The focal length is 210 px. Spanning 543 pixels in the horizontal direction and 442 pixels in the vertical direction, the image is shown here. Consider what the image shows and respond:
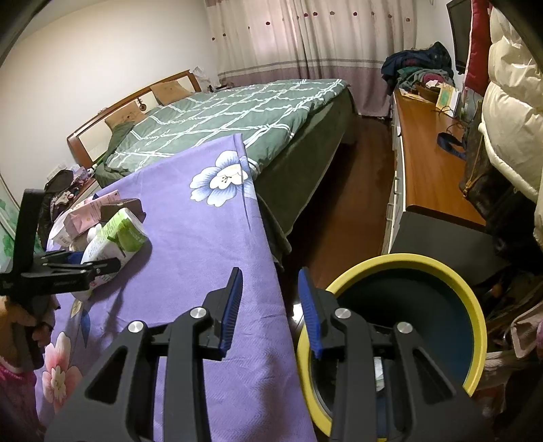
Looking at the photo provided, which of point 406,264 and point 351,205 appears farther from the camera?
point 351,205

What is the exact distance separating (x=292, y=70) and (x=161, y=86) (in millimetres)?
1713

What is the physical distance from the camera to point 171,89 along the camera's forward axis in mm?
1978

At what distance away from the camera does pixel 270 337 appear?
0.15 metres

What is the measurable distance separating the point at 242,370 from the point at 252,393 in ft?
0.07

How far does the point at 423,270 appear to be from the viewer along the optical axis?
20.3cm

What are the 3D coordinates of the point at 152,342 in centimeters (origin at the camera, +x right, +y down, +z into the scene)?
(-4.6, 4.7, 6.3)

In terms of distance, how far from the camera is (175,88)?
200.8 cm

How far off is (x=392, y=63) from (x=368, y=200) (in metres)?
1.37

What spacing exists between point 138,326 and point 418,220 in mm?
568

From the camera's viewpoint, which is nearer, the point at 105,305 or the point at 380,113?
the point at 105,305

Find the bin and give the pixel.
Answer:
(472, 301)

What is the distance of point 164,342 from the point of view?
0.06 metres

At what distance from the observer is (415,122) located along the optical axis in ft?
2.48

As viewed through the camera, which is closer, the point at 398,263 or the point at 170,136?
the point at 398,263

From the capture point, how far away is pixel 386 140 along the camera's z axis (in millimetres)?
1806

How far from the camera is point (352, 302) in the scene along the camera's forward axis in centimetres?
23.3

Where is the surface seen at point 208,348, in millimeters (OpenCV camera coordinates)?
(-22, 45, 63)
